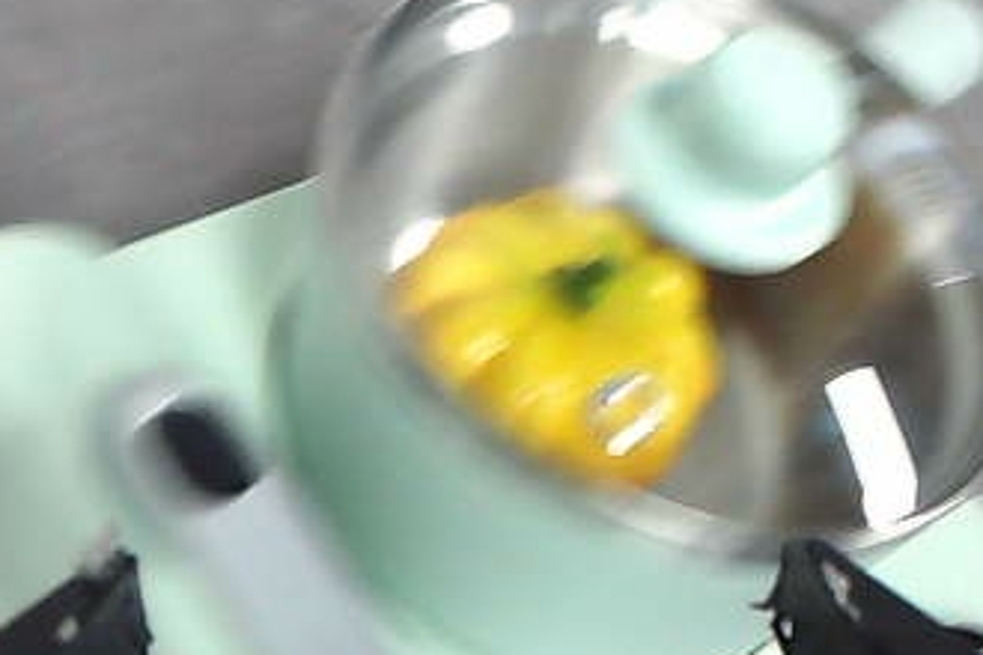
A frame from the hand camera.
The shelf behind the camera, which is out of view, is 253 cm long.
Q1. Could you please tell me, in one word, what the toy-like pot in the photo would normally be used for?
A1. Cooking

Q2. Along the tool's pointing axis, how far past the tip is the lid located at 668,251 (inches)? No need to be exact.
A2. roughly 7 inches

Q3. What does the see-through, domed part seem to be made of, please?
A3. Clear plastic or glass

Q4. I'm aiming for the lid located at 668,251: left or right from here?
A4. right

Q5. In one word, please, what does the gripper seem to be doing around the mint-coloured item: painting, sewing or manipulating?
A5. Manipulating

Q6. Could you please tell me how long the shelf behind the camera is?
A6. 253 cm

